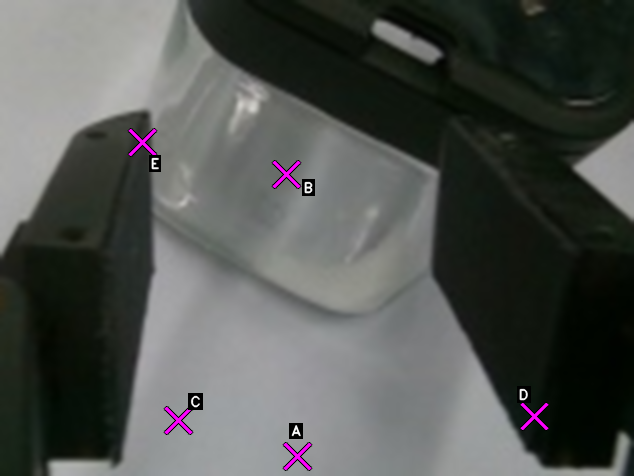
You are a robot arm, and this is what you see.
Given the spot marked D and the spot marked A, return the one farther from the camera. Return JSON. {"answer": "spot marked A"}
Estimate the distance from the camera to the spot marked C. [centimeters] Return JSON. {"answer_cm": 16.3}
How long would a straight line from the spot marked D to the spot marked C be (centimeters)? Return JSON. {"answer_cm": 9.7}
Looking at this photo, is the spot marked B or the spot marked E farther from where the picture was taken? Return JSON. {"answer": "spot marked B"}
